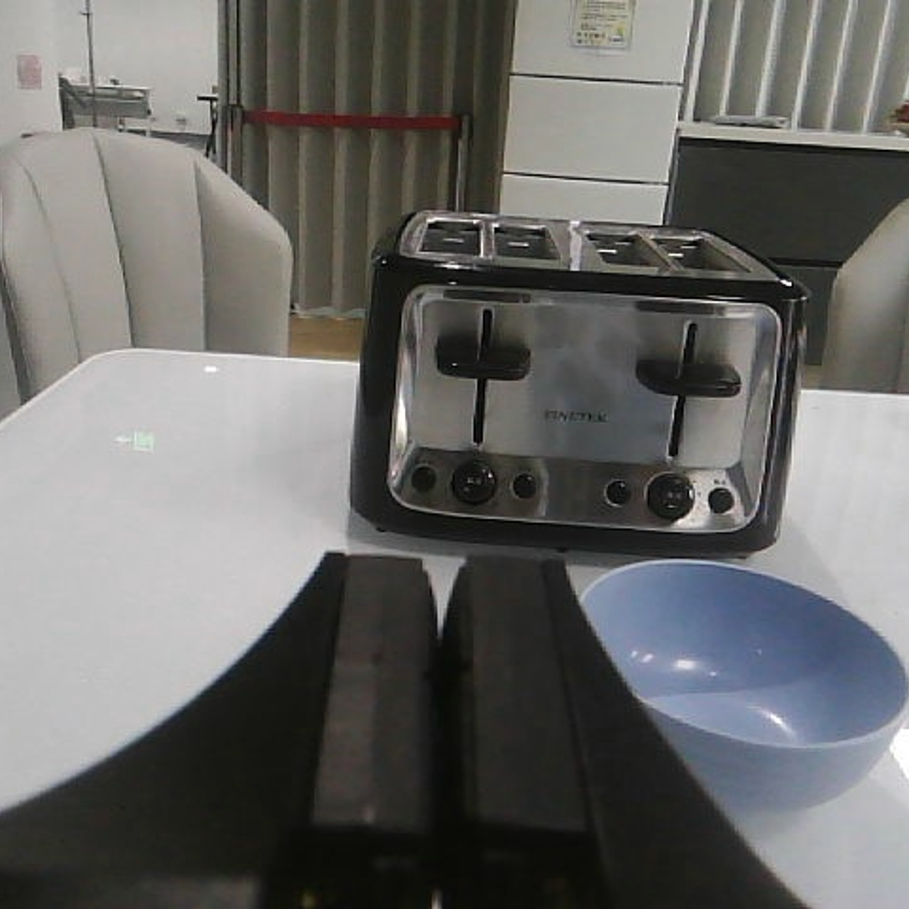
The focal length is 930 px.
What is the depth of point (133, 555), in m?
0.543
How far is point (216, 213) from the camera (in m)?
1.645
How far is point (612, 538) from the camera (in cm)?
55.4
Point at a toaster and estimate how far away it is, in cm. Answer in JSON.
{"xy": [580, 383], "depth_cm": 53.3}
